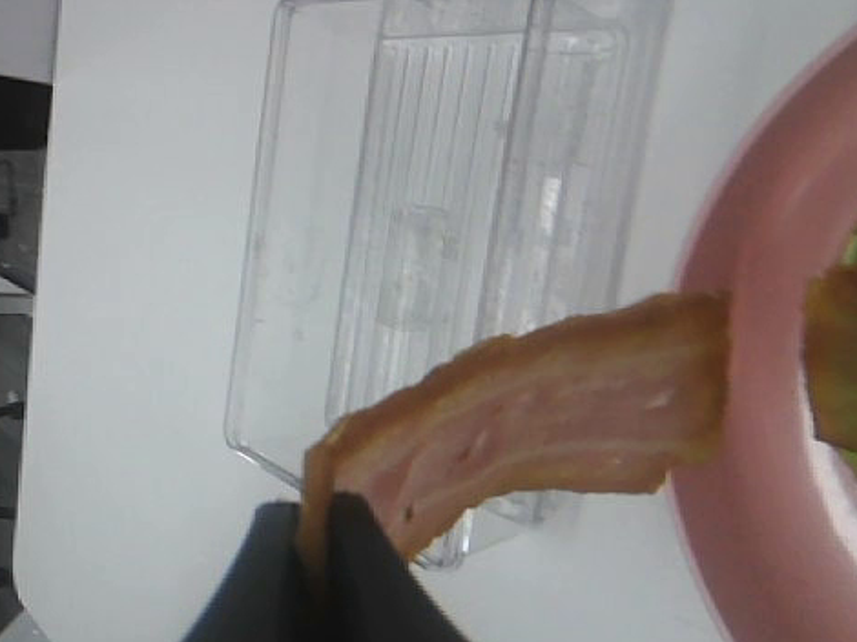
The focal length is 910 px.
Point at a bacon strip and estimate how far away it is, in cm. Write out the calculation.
Position in the image: (839, 352)
Endpoints: (841, 267), (841, 447)
Apparent size = 447 − 267 = 180 px
Actual size ≈ 4.2 cm
Depth = focal length × actual size ÷ apparent size = 910 × 4.2 ÷ 180 = 21.2 cm
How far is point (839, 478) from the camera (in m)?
0.24
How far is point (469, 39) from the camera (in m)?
0.35
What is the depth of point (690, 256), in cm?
24.5
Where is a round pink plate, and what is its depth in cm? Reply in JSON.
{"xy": [779, 520], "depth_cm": 24.6}
